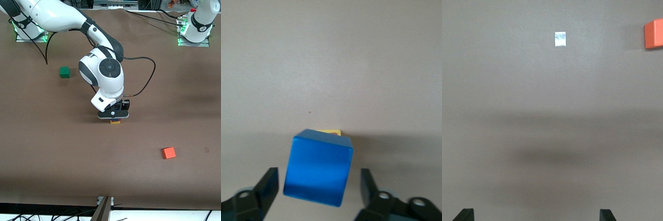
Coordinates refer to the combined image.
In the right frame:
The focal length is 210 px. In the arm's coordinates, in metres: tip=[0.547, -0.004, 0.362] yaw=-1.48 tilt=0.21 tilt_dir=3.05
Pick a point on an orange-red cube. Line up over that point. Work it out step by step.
Orange-red cube: pixel (662, 32)
Going straight down, the gripper lands at: (552, 114)
Offset right in the image ≈ 0.223 m
Offset up in the image ≈ 0.171 m
Image right, in the arm's axes = (cos(yaw), sin(yaw)) = (cos(-1.48), sin(-1.48)) = (0.091, -0.996)
Image up, in the arm's axes = (-sin(yaw), cos(yaw)) = (0.996, 0.091)
Move = offset right × image right + offset up × image up = 0.223 × (0.091, -0.996) + 0.171 × (0.996, 0.091) = (0.191, -0.207) m
Goal = tip + move = (0.547, -0.004) + (0.191, -0.207) = (0.738, -0.211) m
Length of the move = √(0.191² + (-0.207)²) = 0.282 m
Lined up before the move (within 0.02 m)? 0.282 ≥ 0.02, so no
